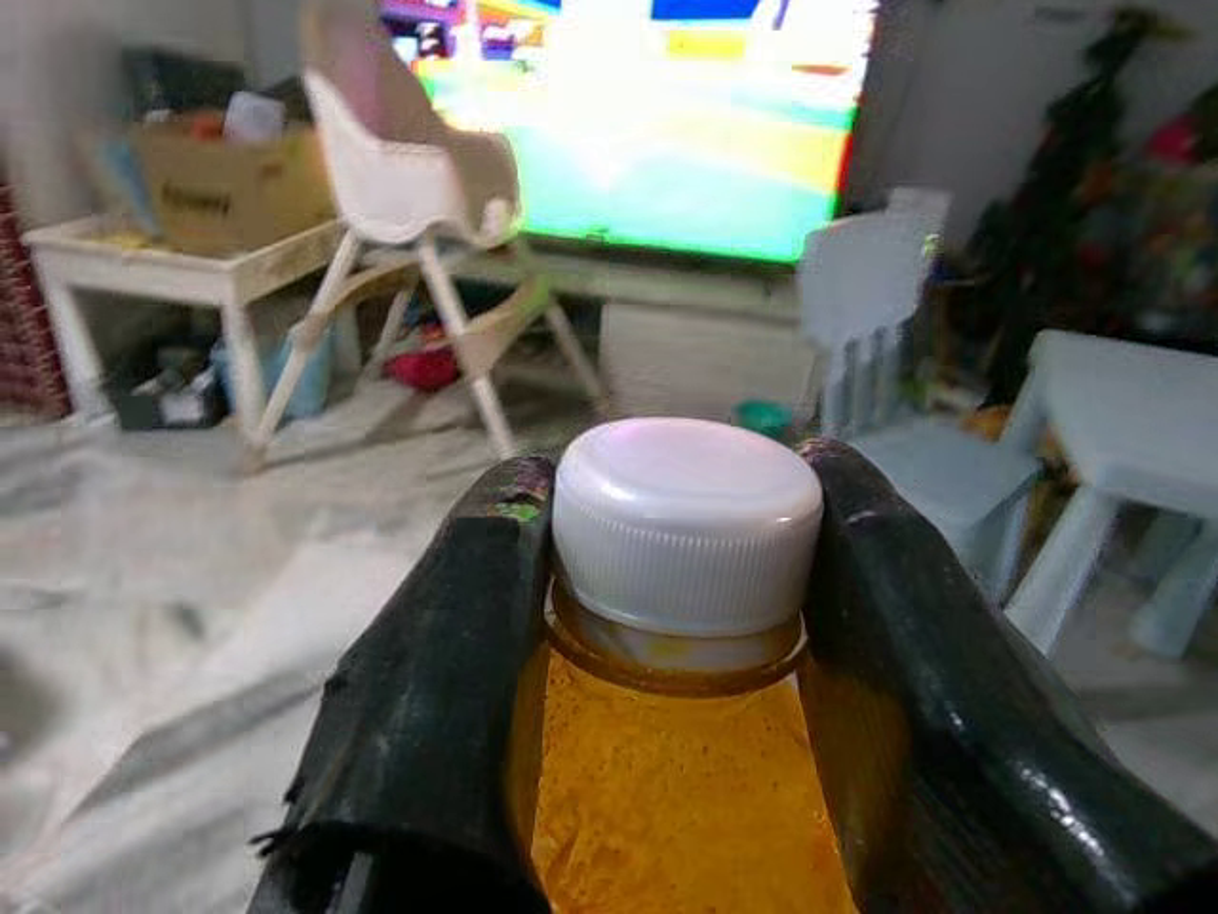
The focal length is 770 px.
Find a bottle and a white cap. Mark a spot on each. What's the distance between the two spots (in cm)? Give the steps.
Bottle: pixel (678, 791), depth ≈ 8.3 cm
White cap: pixel (687, 518), depth ≈ 7.2 cm
Difference in the image plane ≈ 3.1 cm
Depth difference = 8.3 − 7.2 = 1.1 cm
Distance = √(difference in the image plane² + depth difference²) = √(3.1² + 1.1²) = 3.3 cm
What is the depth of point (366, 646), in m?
0.06
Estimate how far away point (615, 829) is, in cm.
8.6
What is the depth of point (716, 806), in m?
0.08
